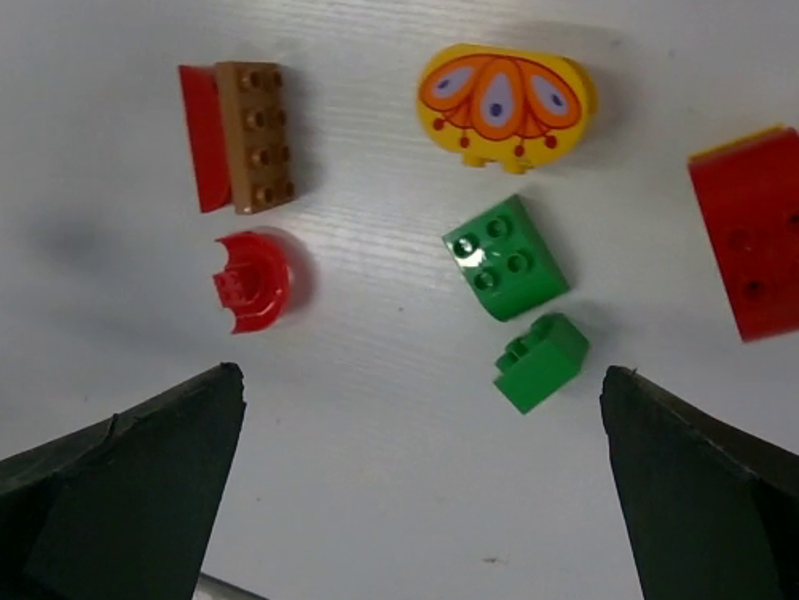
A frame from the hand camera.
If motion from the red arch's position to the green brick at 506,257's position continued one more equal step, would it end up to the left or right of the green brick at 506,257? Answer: right
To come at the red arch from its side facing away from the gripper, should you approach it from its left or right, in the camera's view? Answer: left
